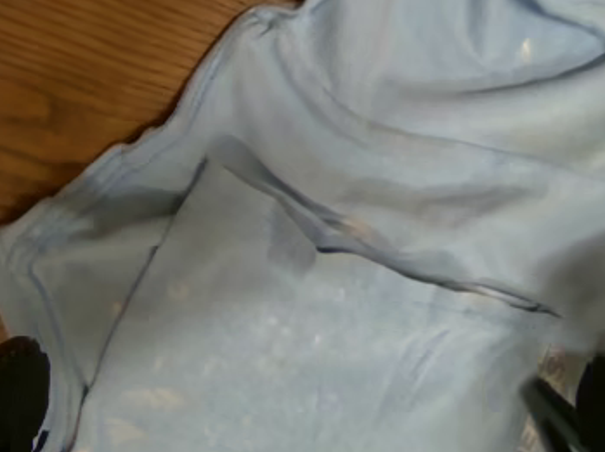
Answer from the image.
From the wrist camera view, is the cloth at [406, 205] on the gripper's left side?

No

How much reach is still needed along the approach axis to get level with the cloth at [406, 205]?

0.156 metres

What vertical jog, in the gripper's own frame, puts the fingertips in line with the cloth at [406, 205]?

Down by 0.056 metres

